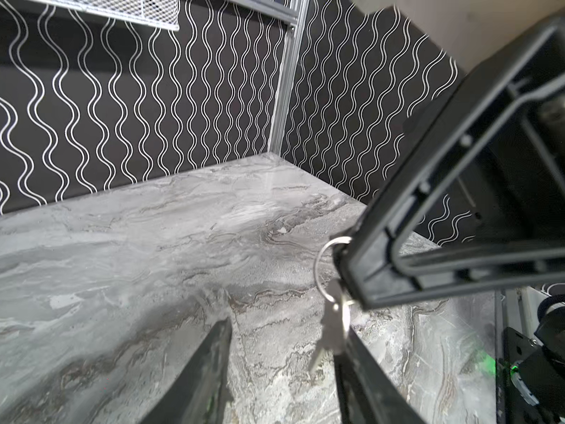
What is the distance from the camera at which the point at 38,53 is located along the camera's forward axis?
14.61 inches

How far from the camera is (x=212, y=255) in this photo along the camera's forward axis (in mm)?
425

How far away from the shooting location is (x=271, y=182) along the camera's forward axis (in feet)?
2.24

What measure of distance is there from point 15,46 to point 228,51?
0.40 m

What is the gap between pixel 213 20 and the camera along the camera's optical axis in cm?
54.1

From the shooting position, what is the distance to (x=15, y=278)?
32.1 cm

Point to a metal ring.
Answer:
(320, 264)

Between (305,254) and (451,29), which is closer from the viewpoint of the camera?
(451,29)

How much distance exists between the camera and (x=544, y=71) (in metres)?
0.06

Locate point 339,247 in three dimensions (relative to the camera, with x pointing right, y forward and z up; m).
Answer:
(0.017, 0.073, -0.010)

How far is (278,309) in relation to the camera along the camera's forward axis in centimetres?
36.9

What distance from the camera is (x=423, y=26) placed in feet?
0.32

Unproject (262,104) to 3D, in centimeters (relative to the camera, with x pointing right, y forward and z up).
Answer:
(-6.8, 77.9, 33.8)

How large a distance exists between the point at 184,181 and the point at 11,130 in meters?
0.30

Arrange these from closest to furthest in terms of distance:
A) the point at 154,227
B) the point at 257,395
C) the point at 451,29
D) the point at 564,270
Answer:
1. the point at 564,270
2. the point at 451,29
3. the point at 257,395
4. the point at 154,227

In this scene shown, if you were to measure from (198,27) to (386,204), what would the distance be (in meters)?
0.64

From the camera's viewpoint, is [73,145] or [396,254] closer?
[396,254]

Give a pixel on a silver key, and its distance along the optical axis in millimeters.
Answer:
(333, 330), 80 millimeters

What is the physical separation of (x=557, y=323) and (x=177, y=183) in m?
0.69
